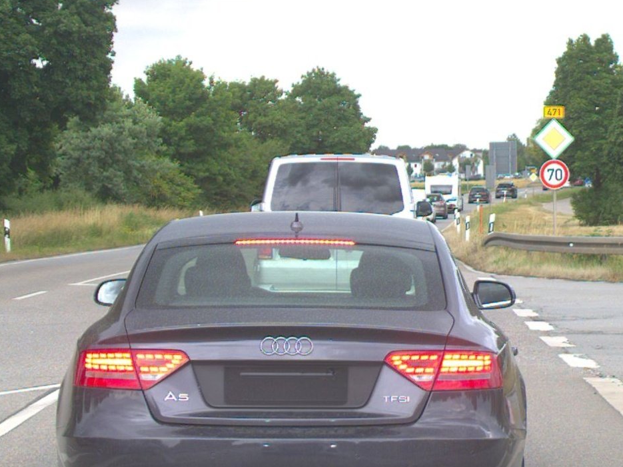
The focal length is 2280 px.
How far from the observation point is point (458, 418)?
26.4ft

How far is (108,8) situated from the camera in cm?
7291

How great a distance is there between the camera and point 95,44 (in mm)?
71811

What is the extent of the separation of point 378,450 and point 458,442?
0.96 feet

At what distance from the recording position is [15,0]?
2775 inches

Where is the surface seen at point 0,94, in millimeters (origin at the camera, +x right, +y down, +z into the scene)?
(-9564, -4249, 70732)

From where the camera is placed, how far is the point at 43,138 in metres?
72.0

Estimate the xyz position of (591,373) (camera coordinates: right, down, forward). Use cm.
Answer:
(233, 116, 1894)

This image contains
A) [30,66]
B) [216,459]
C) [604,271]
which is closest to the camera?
[216,459]

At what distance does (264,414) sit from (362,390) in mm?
359

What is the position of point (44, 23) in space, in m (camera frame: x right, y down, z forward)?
(-8.27, -6.45, 70.93)

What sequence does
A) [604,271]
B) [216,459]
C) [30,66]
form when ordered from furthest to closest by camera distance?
[30,66] → [604,271] → [216,459]

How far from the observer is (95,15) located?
7172 centimetres

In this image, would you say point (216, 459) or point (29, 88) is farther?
point (29, 88)

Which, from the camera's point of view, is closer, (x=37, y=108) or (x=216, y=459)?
(x=216, y=459)

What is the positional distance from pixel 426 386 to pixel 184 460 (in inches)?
35.1

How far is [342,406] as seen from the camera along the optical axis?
810 centimetres

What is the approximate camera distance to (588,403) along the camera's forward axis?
640 inches

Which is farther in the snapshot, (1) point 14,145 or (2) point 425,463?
(1) point 14,145

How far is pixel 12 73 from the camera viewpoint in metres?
70.0

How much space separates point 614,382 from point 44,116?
5518 centimetres

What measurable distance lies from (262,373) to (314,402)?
0.21m

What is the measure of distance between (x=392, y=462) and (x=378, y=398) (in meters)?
0.23
